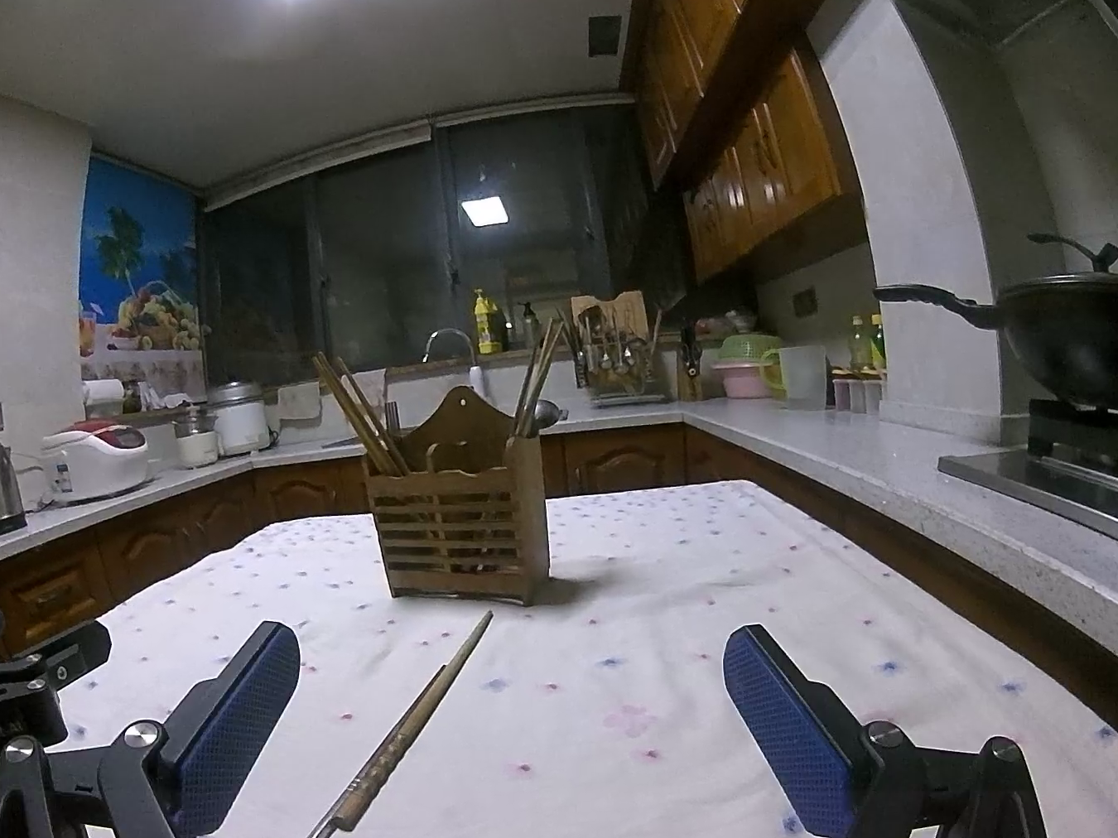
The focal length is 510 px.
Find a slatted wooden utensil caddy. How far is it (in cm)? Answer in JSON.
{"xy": [463, 528], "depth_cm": 42.5}
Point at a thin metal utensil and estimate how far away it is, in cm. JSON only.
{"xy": [343, 816], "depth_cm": 18.8}
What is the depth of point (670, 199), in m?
1.926
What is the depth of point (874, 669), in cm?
22.6
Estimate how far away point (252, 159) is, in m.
1.958
